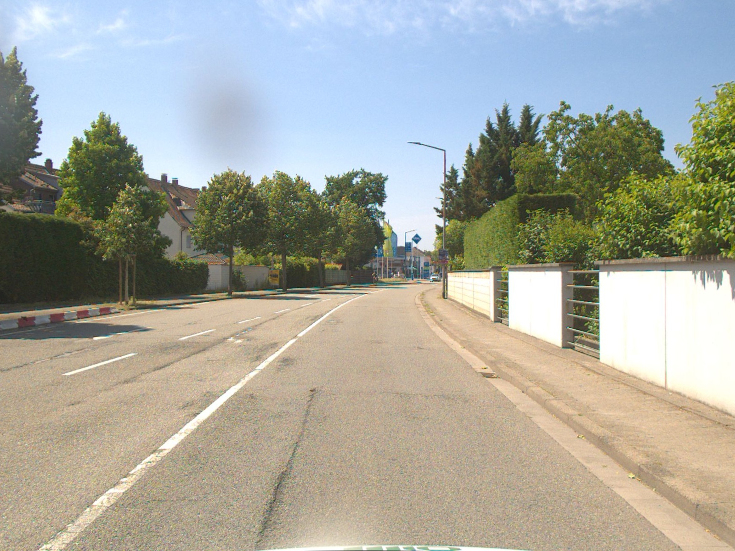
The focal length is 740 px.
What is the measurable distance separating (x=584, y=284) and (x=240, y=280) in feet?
138

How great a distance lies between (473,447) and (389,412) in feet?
5.97

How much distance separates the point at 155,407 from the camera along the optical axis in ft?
27.9

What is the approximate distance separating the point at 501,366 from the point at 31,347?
9.45m

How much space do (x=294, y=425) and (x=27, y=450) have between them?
248 cm

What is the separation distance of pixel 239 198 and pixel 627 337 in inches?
1374

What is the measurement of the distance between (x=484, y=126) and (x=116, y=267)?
36.0 meters

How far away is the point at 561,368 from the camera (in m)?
11.6

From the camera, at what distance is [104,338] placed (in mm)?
17110

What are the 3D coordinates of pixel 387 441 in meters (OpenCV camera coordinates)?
(0.18, 1.47, 6.87)

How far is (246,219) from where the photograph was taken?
141ft

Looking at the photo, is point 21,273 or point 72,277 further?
point 72,277

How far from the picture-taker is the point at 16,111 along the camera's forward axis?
66.3 ft

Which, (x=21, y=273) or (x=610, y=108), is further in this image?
(x=610, y=108)

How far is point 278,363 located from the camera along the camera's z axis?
41.0 feet

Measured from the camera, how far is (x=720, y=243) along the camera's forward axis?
26.1 ft

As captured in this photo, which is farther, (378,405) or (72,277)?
(72,277)

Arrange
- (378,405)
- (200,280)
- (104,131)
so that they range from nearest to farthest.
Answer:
(378,405)
(104,131)
(200,280)

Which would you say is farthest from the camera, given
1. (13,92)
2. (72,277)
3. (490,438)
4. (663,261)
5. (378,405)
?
(72,277)

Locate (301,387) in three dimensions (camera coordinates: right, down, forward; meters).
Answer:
(-0.89, 1.42, 9.88)

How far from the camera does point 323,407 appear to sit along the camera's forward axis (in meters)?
8.50

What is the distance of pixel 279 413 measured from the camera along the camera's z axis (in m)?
8.08

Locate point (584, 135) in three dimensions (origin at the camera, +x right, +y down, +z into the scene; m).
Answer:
(15.76, -9.74, 53.97)
